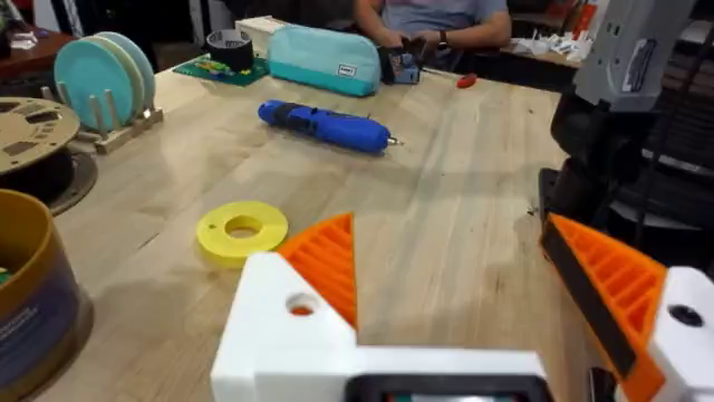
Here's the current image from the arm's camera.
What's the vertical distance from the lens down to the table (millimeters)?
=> 282 mm.
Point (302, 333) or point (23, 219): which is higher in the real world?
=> Point (302, 333).
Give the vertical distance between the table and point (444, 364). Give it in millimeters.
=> 210 mm.
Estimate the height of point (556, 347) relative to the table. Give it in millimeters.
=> 0 mm.
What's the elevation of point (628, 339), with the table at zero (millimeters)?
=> 168 mm.
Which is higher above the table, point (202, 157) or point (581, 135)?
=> Point (581, 135).
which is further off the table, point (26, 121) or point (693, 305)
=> Point (693, 305).
